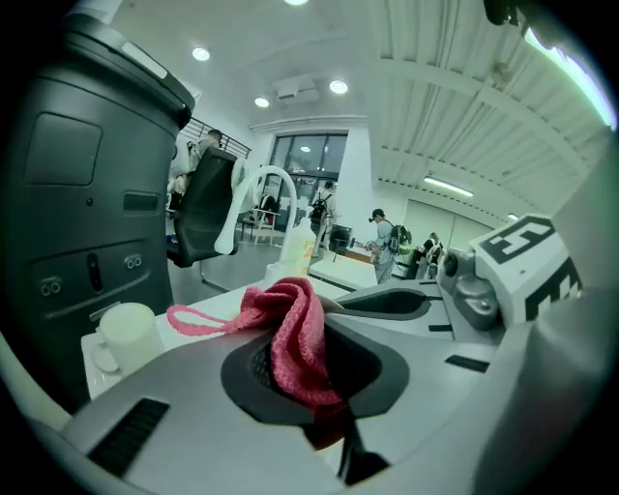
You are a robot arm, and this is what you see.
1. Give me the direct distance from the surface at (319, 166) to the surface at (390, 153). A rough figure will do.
The estimated distance from the surface at (390, 153) to the surface at (319, 166) is 3.4 meters.
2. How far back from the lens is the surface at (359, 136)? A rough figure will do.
From the lens, the surface at (359, 136) is about 4.6 meters away.
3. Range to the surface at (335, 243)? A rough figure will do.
In this image, the depth of the surface at (335, 243) is roughly 1.1 meters.
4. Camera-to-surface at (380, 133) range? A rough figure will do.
From the viewpoint of this photo, the surface at (380, 133) is 2.0 meters away.
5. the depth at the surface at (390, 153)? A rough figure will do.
The surface at (390, 153) appears at a camera distance of 2.8 meters.
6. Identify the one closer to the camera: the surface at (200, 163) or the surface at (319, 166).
Comparing the surface at (200, 163) and the surface at (319, 166), the smaller distance from the camera belongs to the surface at (200, 163).
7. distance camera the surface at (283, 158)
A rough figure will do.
The camera is separated from the surface at (283, 158) by 6.2 meters.
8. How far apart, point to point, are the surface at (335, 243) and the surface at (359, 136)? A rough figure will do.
The direct distance between the surface at (335, 243) and the surface at (359, 136) works out to 5.6 meters.
